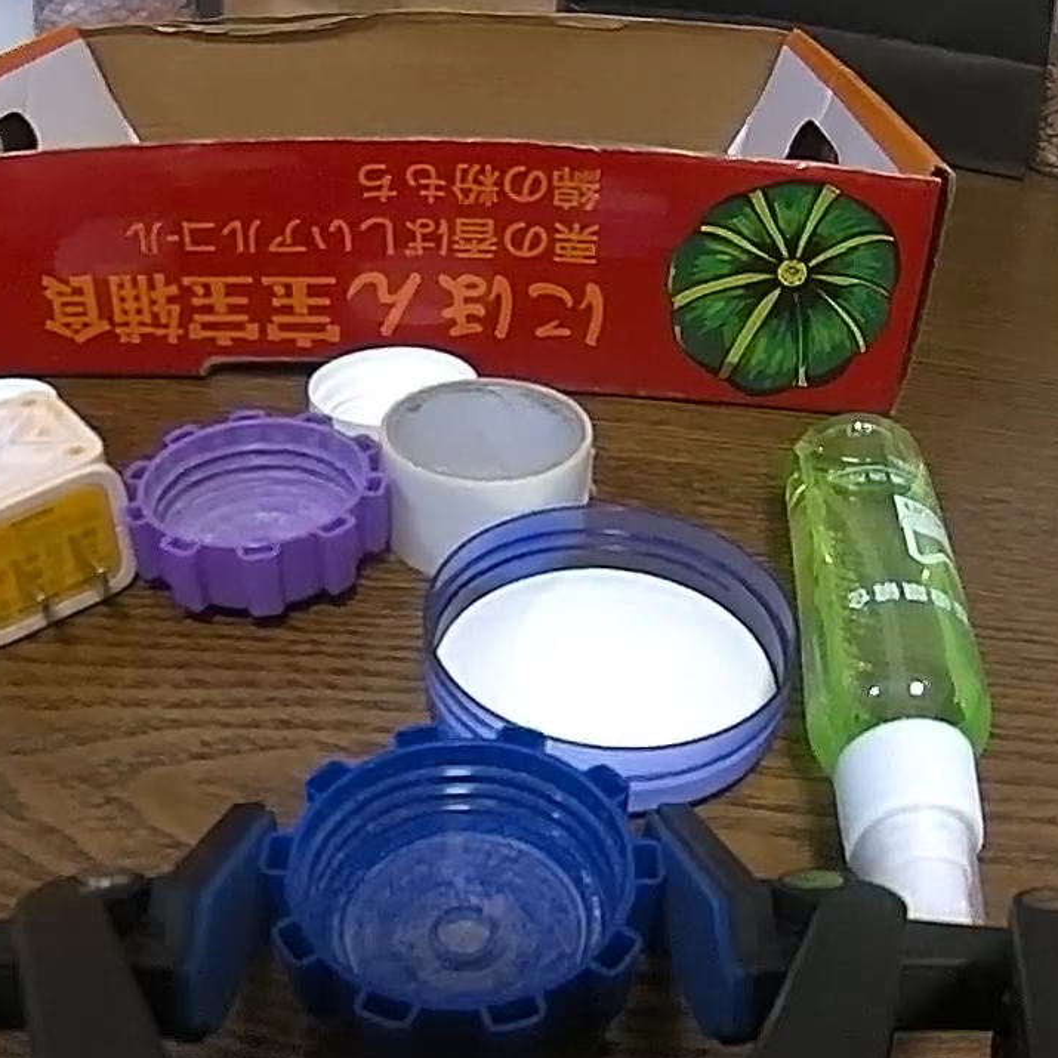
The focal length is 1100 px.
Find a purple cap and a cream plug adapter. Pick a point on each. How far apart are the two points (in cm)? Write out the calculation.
Purple cap: at (259, 517), depth: about 22.5 cm
Cream plug adapter: at (15, 509), depth: about 19.9 cm
Offset in the image plane: about 4.4 cm
Depth offset = 22.5 - 19.9 = 2.6 cm
Total distance = sqrt(offset in the image plane^2 + depth offset^2) = sqrt(4.4^2 + 2.6^2) = 5.1 cm
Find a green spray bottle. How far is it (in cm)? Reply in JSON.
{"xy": [881, 583], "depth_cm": 18.2}
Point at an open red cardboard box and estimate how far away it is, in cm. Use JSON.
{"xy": [370, 273], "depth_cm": 27.7}
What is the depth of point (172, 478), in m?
0.226
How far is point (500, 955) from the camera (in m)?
0.131
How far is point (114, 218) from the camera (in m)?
0.271
